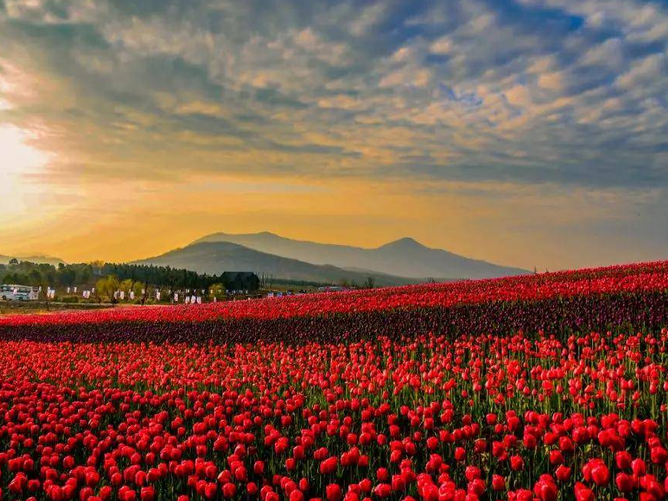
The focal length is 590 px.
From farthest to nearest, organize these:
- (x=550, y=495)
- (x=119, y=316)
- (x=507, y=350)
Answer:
(x=119, y=316)
(x=507, y=350)
(x=550, y=495)

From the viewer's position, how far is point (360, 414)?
8280 millimetres

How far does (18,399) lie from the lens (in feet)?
31.4

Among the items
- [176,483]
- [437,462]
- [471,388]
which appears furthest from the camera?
[471,388]

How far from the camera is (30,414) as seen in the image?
29.2ft

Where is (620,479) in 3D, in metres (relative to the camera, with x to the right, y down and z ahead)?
(1.92, 1.54, 4.05)

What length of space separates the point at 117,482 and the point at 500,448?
3.58 meters

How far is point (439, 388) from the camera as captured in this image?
9270 mm

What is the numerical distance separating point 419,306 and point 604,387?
1031 centimetres

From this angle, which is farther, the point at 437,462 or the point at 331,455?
the point at 331,455

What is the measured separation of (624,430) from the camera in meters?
5.10

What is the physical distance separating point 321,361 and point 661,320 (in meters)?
7.82

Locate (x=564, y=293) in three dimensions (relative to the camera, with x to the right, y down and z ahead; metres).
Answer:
(6.98, 1.32, 18.24)

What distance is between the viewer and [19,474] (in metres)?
5.57

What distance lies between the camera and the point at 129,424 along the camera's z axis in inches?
303

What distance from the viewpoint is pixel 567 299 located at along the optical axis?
17531 mm

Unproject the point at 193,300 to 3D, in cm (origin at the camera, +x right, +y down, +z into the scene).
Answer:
(-1512, 540, 6258)

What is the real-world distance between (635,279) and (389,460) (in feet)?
52.8

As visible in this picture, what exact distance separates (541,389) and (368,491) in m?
3.49

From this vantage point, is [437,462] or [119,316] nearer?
[437,462]

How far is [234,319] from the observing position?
2110cm

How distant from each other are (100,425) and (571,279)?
23.8 meters

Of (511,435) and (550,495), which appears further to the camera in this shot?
(511,435)
